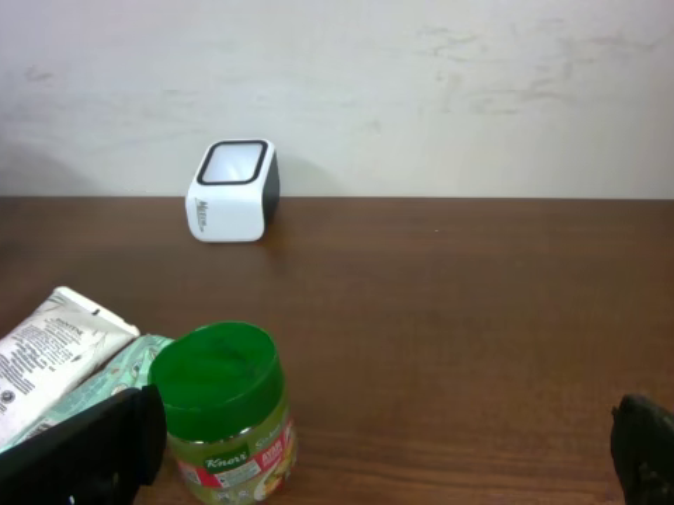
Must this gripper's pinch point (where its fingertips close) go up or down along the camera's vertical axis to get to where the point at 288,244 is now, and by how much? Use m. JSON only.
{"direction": "up", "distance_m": 0.043}

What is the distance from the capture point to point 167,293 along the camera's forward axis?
46.5 centimetres

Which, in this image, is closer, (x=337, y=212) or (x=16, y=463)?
(x=16, y=463)

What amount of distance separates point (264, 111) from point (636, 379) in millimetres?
512

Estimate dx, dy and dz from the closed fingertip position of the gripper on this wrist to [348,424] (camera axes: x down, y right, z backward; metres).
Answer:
(0.079, 0.000, -0.207)

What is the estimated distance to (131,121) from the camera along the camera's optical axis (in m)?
0.65

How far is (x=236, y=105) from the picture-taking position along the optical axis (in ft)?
2.01

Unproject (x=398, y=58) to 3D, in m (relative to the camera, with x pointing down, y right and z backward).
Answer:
(-0.233, 0.074, -0.540)

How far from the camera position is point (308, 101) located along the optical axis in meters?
0.59

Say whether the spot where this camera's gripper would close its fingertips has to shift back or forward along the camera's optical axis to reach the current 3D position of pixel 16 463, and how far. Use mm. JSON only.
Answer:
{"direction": "back", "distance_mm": 27}

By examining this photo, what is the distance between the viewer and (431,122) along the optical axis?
22.45 inches

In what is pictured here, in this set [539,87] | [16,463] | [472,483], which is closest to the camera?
[16,463]

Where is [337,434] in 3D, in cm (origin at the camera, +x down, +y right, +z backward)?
(11.8, 0.1, -29.6)

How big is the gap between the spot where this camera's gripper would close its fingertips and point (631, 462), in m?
0.05

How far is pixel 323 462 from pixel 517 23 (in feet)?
1.61

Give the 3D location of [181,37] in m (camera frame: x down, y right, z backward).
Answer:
(-0.268, -0.191, -0.581)

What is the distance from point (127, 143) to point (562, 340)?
0.62 m

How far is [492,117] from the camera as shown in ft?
1.81

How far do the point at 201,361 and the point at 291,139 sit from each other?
43.0 centimetres

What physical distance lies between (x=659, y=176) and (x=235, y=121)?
55.7 cm

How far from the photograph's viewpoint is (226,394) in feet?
0.73

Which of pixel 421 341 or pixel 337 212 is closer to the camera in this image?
pixel 421 341

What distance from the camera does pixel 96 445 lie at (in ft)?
0.27

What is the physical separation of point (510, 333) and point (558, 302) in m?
0.07

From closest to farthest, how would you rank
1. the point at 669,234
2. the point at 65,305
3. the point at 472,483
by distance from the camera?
the point at 472,483 < the point at 65,305 < the point at 669,234

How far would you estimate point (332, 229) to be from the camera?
559mm
